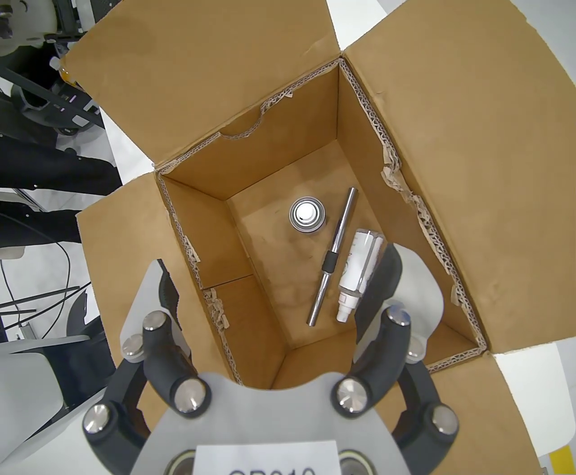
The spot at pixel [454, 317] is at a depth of 19.9 cm.
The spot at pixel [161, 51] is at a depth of 18.3 cm.
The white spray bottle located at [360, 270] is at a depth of 30.4 cm.
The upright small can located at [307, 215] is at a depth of 25.4 cm.
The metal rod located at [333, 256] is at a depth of 33.5 cm.
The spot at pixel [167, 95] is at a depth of 20.8 cm.
